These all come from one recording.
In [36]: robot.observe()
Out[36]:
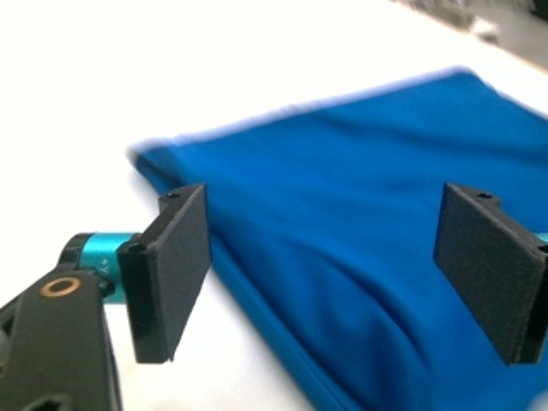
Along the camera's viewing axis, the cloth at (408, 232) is 202 millimeters out.
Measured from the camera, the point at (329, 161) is 239 millimeters away.
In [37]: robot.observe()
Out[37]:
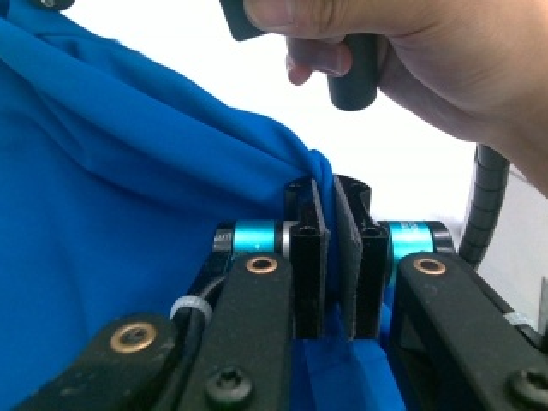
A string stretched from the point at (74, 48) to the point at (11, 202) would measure 68 millimeters.
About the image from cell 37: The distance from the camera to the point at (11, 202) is 152 millimeters.
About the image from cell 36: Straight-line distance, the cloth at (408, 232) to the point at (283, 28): 302 millimeters.
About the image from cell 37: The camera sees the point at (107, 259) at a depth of 148 millimeters.
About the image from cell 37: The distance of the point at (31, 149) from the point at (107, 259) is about 61 millimeters.
